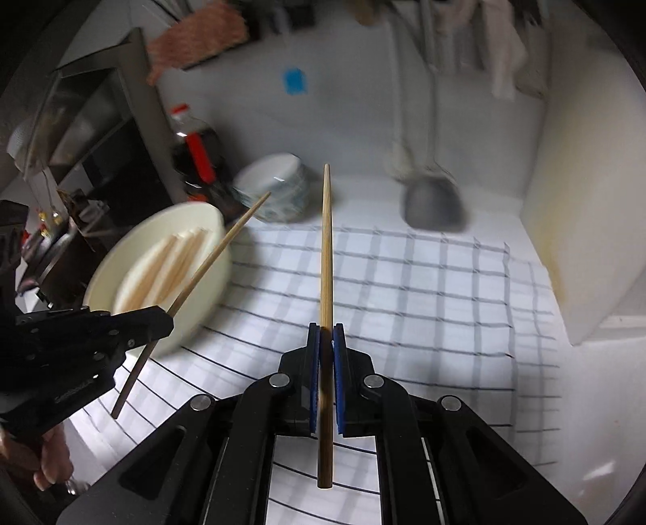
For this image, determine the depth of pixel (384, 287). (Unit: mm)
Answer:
303 mm
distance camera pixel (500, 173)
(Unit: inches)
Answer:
12.8 in
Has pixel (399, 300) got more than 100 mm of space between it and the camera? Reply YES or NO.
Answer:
YES
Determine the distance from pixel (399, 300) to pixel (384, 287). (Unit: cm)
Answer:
2.7 cm
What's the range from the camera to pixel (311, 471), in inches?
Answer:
6.8 in
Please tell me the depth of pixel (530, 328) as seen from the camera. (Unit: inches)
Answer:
8.7 in
